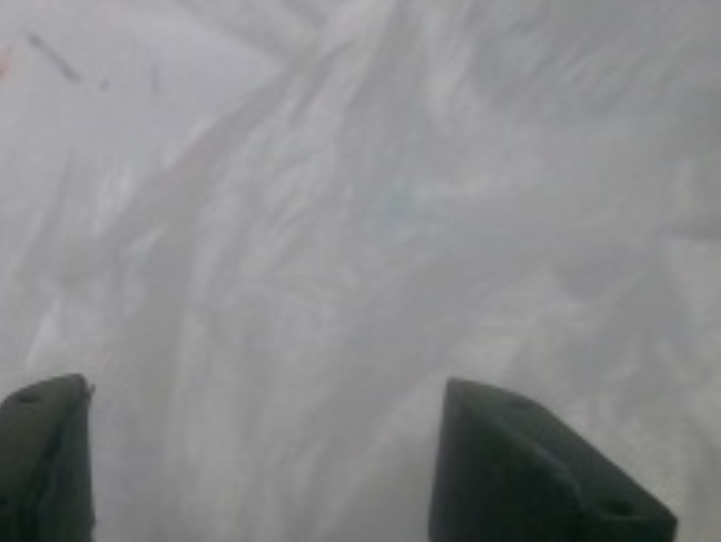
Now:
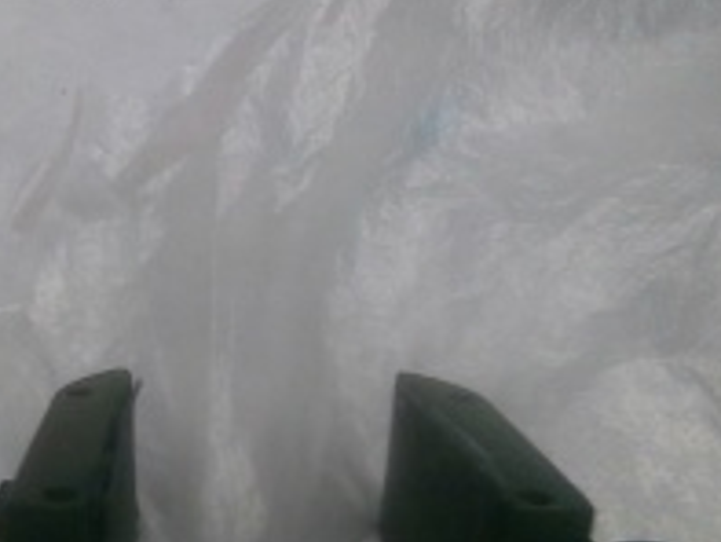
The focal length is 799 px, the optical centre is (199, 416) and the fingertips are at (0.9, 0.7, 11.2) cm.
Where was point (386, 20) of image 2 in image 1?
[355, 106]
